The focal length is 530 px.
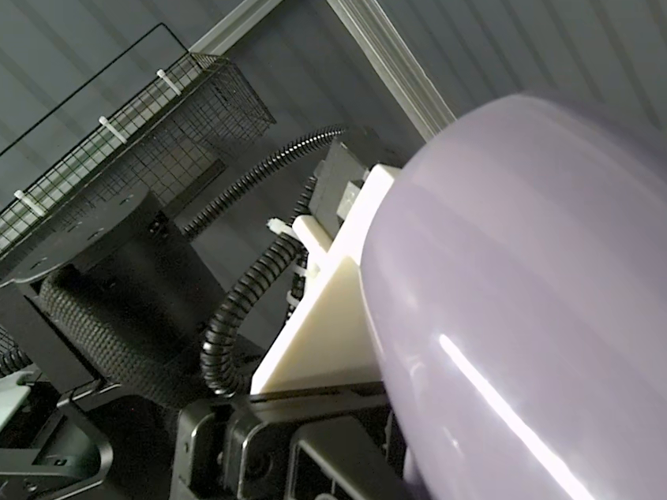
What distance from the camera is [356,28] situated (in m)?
0.802

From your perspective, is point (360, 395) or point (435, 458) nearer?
point (435, 458)

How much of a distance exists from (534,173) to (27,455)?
257 mm

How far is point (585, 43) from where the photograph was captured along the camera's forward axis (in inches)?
21.06

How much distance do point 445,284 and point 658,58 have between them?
52.9cm

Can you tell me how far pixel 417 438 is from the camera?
85 millimetres

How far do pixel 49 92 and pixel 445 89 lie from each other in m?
0.538

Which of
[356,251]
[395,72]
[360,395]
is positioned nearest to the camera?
[356,251]

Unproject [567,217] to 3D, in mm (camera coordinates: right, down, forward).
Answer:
(33, -4, 70)

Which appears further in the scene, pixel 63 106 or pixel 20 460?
pixel 63 106

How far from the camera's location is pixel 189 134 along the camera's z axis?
2.422 ft

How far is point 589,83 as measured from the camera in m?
0.570

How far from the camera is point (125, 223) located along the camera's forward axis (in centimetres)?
20.6

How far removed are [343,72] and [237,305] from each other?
0.687 meters

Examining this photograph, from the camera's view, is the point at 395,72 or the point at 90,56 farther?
the point at 395,72

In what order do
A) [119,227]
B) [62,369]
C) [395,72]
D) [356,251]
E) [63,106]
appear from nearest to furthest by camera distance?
[356,251] → [119,227] → [62,369] → [63,106] → [395,72]

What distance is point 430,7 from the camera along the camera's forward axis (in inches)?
27.57

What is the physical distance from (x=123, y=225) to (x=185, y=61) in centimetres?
56.4

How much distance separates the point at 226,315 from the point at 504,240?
132 millimetres

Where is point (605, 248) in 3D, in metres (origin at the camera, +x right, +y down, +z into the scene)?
(0.036, 0.000, 0.066)

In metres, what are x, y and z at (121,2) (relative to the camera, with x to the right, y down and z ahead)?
(-0.260, -0.294, 0.707)

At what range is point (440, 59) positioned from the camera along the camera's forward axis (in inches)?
30.23

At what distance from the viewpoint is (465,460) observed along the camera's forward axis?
0.248 feet
